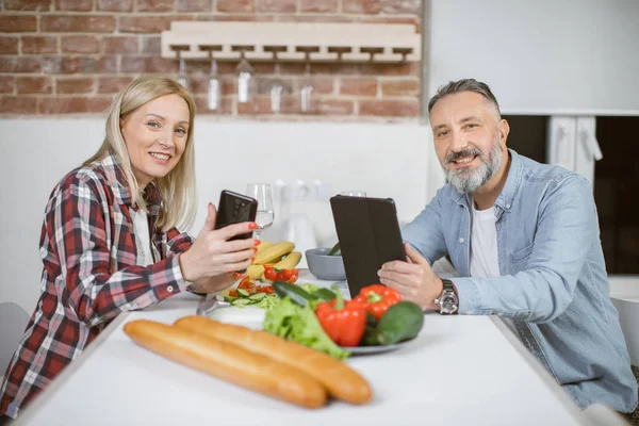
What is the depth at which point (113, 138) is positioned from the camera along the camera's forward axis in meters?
1.61

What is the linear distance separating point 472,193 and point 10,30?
7.88ft

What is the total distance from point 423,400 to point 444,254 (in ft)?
4.08

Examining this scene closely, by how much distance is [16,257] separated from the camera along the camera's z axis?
2953 mm

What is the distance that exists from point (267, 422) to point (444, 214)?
4.16ft

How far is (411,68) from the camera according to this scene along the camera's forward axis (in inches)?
120

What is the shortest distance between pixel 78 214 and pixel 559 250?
3.55 feet

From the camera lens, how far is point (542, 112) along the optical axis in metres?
3.08

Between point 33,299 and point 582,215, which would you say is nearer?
point 582,215

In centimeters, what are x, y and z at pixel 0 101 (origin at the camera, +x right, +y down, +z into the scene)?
(-155, -54, 300)

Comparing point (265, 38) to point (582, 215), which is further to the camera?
point (265, 38)

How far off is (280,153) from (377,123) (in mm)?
507

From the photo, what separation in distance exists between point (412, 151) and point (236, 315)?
6.16 feet

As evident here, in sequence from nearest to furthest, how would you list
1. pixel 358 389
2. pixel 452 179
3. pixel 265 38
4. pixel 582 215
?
pixel 358 389
pixel 582 215
pixel 452 179
pixel 265 38

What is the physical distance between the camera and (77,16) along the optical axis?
117 inches

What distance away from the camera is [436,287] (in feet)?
4.26

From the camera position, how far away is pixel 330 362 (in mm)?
815

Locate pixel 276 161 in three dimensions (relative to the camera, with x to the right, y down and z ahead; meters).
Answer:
(-0.21, -0.25, 2.96)

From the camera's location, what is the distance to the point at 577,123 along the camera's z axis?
3.11 m

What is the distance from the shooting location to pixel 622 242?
3.20 metres

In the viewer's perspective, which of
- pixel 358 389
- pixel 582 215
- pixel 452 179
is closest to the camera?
pixel 358 389

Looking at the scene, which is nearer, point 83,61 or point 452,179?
point 452,179

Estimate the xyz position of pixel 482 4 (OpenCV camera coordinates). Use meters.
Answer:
(0.80, -1.02, 3.04)
